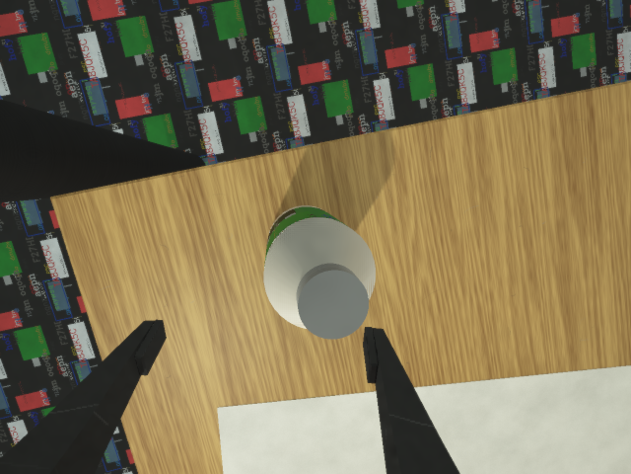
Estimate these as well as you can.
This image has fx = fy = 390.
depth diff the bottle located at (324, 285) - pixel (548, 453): -21.0 centimeters.
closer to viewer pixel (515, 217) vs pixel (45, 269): Pixel (515, 217).
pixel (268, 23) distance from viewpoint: 109.1 centimeters.
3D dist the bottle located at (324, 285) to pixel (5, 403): 147.1 centimeters.
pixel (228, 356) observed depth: 32.3 centimeters.
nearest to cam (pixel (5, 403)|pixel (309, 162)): Pixel (309, 162).
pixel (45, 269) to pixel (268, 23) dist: 95.5 centimeters.
